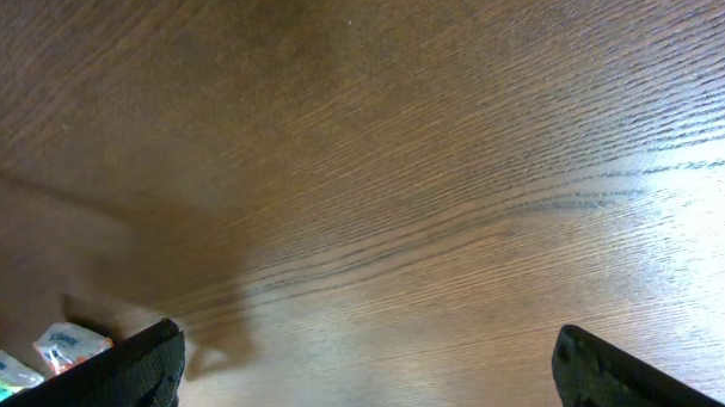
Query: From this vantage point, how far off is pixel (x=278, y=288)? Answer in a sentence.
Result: It's about 26.4 cm away.
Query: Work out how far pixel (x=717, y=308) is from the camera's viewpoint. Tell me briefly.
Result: Roughly 19.9 cm.
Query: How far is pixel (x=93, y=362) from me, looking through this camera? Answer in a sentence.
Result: It's 7.0 cm away.
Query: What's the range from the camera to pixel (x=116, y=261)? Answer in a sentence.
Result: Pixel (x=116, y=261) sits about 28.8 cm away.
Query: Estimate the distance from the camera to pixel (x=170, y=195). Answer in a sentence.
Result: It's roughly 24.2 cm from the lens.
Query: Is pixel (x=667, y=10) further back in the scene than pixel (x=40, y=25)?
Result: No
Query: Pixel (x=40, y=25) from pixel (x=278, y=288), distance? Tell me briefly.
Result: About 19.7 cm.
